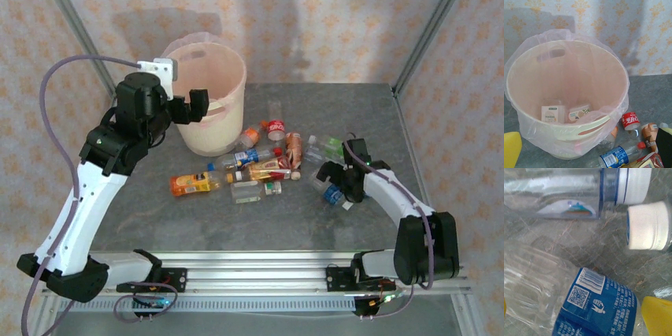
The gap from the gripper tips to the blue-labelled bottle @ (540, 283) is around 7.2 cm.
